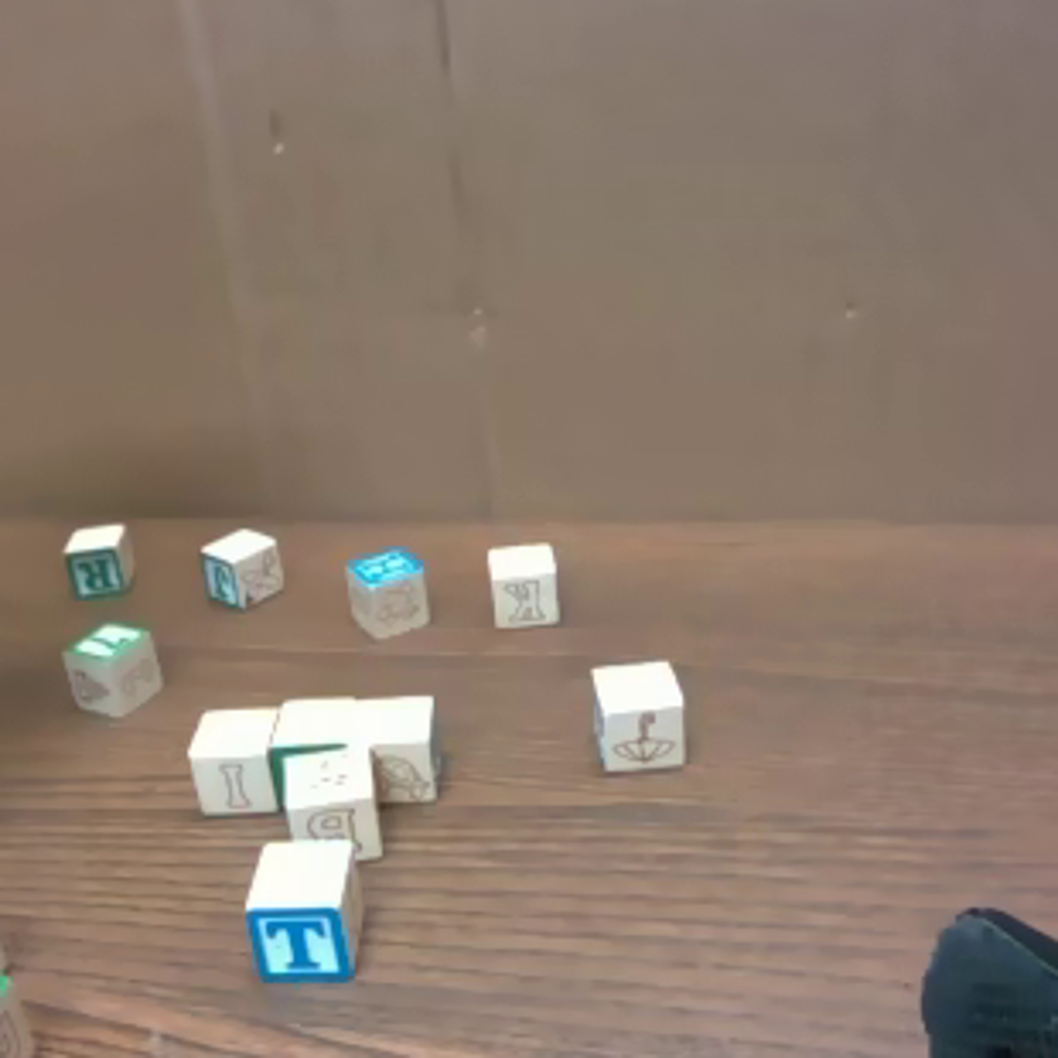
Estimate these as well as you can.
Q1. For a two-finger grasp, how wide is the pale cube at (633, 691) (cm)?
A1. 3.3 cm

